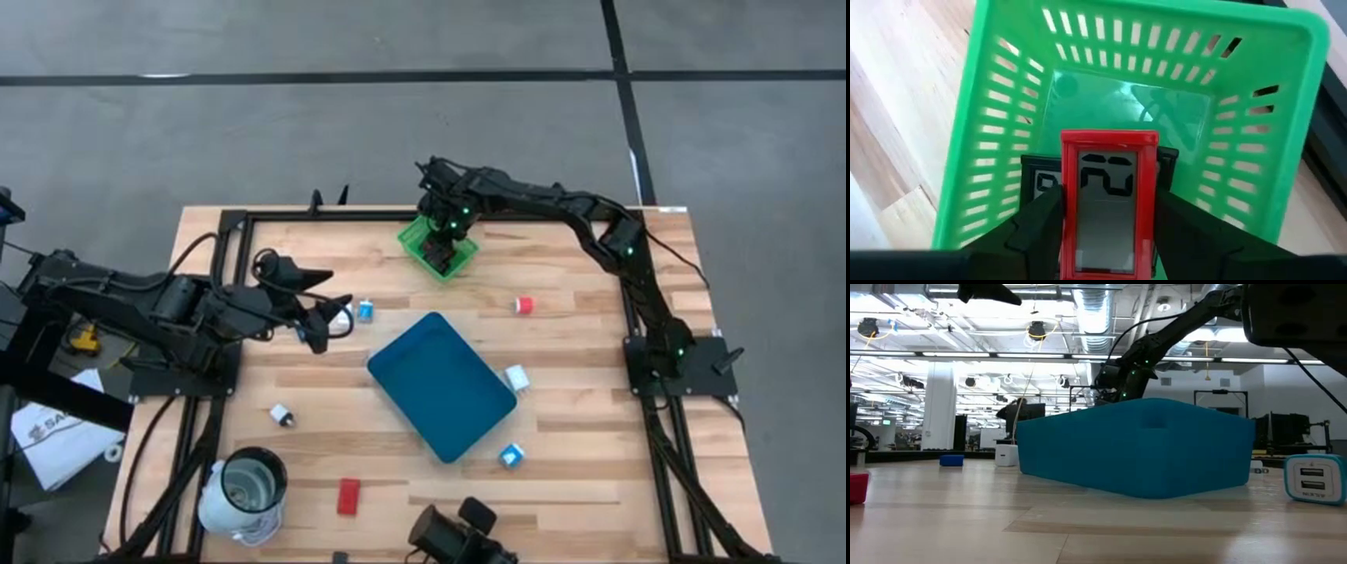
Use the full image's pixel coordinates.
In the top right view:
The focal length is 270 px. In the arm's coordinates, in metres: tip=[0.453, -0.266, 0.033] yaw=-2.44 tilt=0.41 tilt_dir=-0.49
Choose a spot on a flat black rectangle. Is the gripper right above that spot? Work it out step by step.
Flat black rectangle: at (1038, 179)
Where the gripper would land: (1107, 196)
Offset right in the picture ~ -0.036 m
Offset up in the picture ~ 0.005 m
Picture right, in the arm's axes = (cos(yaw), sin(yaw)) = (cos(-2.44), sin(-2.44)) = (-0.764, -0.645)
Picture up, in the arm's axes = (-sin(yaw), cos(yaw)) = (0.645, -0.764)
Move = offset right * picture right + offset up * picture up = -0.036 * (-0.764, -0.645) + 0.005 * (0.645, -0.764) = (0.031, 0.019) m
Goal = tip + move = (0.453, -0.266) + (0.031, 0.019) = (0.484, -0.247) m
Length of the move = sqrt(0.031**2 + 0.019**2) = 0.036 m
Lined up (within 0.02 m)? 0.036 >= 0.02, so no
